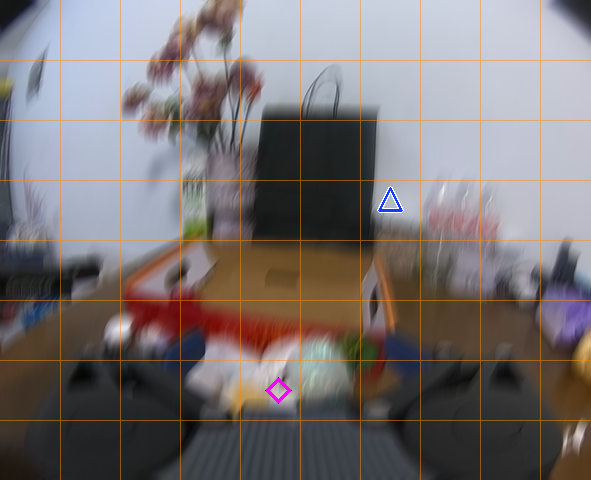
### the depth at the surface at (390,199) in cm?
61

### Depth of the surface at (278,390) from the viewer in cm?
24

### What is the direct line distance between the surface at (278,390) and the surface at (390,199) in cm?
52

